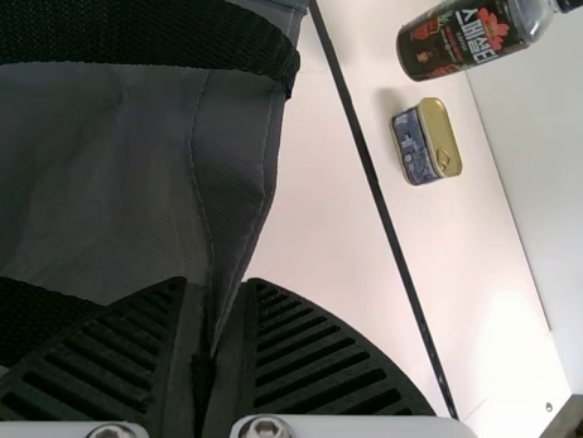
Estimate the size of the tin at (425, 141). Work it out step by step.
Real size ≈ 9.0 cm
Edge pixels: (415, 106), (436, 179)
Apparent size = √((436 − 415)² + (179 − 106)²) = 76 px
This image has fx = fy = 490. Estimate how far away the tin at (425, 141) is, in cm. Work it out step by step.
Depth = focal length × real size / apparent size = 490 × 9.0 / 76 = 58.0 cm
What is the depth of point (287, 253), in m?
0.482
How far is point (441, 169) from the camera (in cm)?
58.5
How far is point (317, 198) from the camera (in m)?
0.520
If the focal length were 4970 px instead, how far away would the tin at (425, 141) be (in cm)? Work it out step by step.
Depth = focal length × real size / apparent size = 4970 × 9.0 / 76 = 588.6 cm
